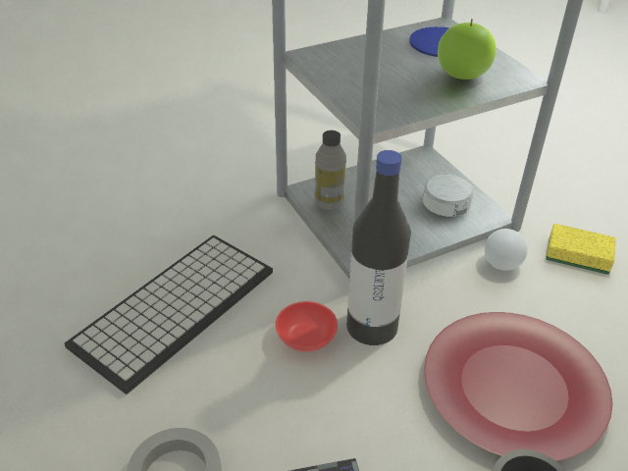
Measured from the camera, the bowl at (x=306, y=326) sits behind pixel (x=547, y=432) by 13 centimetres.
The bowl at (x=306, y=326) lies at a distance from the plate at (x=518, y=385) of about 31 centimetres.
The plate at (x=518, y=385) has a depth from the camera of 95 centimetres.
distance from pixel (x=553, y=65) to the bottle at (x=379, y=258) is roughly 39 centimetres
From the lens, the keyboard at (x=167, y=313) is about 102 centimetres away.
